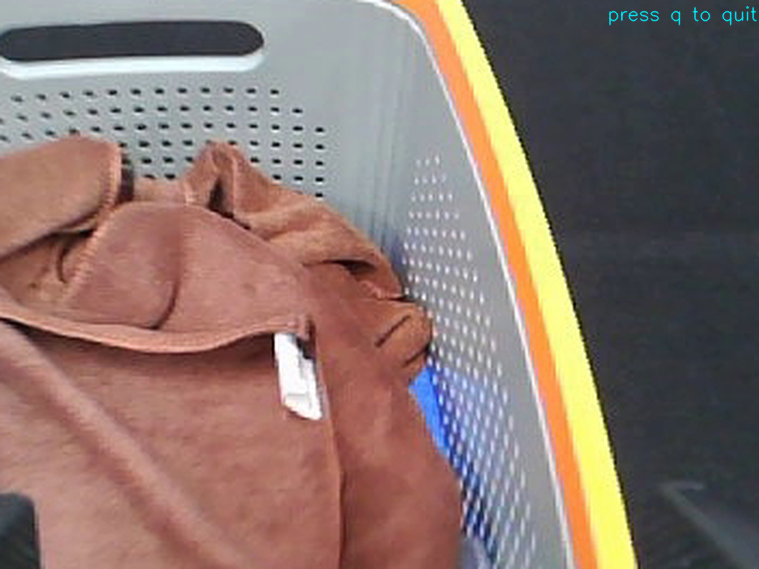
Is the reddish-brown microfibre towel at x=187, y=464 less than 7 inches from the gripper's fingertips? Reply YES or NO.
NO.
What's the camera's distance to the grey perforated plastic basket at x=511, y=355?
~13.2 inches.
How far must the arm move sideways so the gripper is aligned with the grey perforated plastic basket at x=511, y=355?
2.3 inches to the right.
